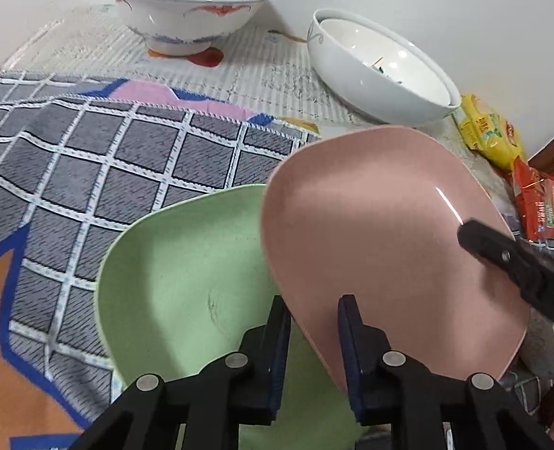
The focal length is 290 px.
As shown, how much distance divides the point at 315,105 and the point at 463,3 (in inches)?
11.95

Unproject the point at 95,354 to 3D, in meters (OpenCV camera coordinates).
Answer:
(-0.095, 0.064, 0.118)

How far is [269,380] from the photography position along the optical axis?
74 millimetres

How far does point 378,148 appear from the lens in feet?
0.541

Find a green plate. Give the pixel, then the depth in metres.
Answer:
[174,304], 0.142 metres

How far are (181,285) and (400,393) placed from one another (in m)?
0.119

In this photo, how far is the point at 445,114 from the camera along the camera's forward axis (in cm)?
24.8

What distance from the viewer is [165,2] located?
0.168m

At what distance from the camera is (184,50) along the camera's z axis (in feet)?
0.822

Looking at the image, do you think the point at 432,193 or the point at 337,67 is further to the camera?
the point at 337,67

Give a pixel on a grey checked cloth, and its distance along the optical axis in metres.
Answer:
[79,165], 0.158 metres

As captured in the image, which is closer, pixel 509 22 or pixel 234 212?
pixel 234 212

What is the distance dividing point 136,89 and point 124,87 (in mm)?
12

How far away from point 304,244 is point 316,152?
4.8cm

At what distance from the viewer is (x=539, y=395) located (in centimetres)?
17.5

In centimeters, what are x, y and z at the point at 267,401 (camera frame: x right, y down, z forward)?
(-0.4, 4.6, 6.7)

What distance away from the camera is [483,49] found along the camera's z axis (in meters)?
0.322

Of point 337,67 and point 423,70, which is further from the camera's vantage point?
point 423,70

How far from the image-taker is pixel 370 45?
33.1 cm

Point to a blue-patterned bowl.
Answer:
(189, 9)
